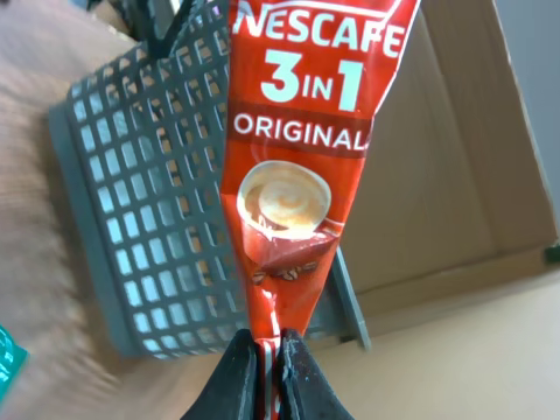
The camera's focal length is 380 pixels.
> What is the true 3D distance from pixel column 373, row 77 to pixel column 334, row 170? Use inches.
0.8in.
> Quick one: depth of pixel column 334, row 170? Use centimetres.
8.1cm.
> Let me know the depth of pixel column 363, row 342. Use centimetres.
35.4cm.
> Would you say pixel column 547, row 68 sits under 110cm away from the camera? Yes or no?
No.
